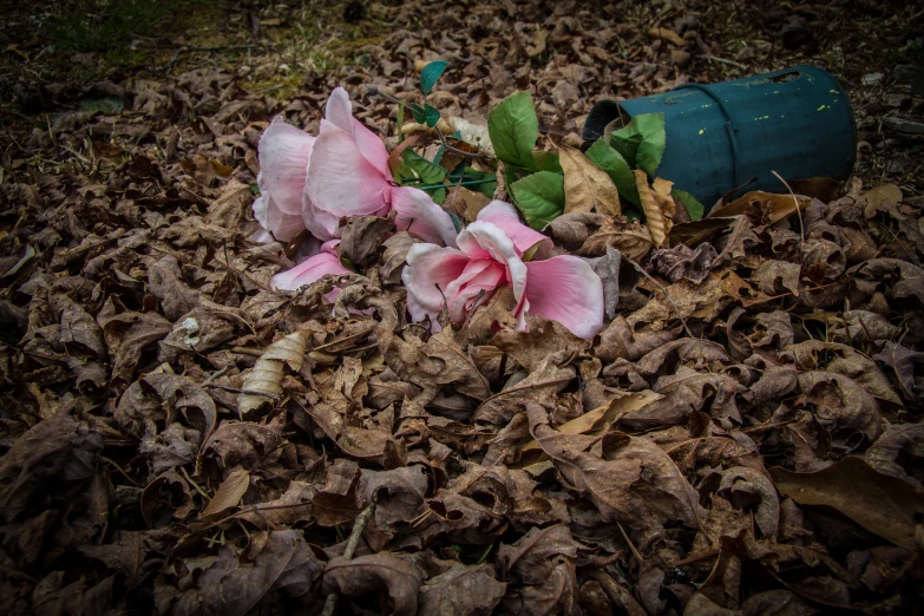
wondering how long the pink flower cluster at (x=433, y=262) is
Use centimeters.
Based on the photo, the length of the pink flower cluster at (x=433, y=262) is estimated at 23.8cm.
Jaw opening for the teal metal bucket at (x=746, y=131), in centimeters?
In reality, the teal metal bucket at (x=746, y=131) is 8.1cm wide.
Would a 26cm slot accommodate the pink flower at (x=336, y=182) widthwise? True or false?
True
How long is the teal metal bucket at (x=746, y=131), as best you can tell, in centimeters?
The longest side of the teal metal bucket at (x=746, y=131) is approximately 20.2cm.
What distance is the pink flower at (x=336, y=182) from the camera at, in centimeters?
In camera coordinates, the pink flower at (x=336, y=182) has a depth of 44.6cm.
